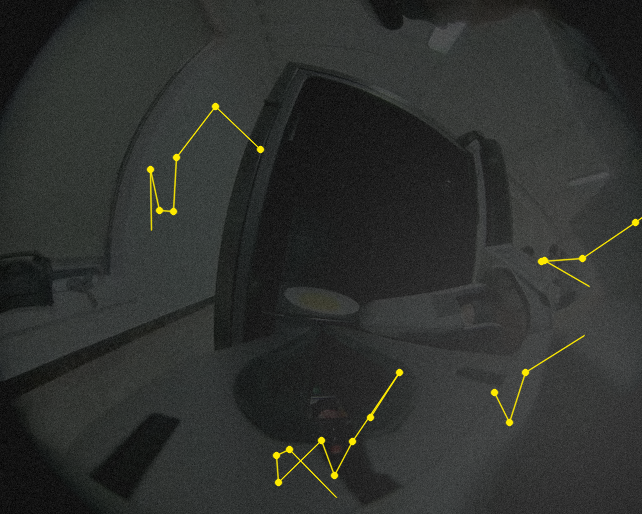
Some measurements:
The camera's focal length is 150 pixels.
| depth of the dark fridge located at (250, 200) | 12.8 cm |
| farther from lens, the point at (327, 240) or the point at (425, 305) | the point at (327, 240) |
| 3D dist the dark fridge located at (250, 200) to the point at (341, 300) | 24.3 cm |
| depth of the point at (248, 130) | 126.0 cm |
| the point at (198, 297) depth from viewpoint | 114.7 cm |
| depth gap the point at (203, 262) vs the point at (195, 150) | 37.6 cm |
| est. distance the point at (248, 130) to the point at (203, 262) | 143.3 cm |
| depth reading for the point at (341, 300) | 29.3 cm |
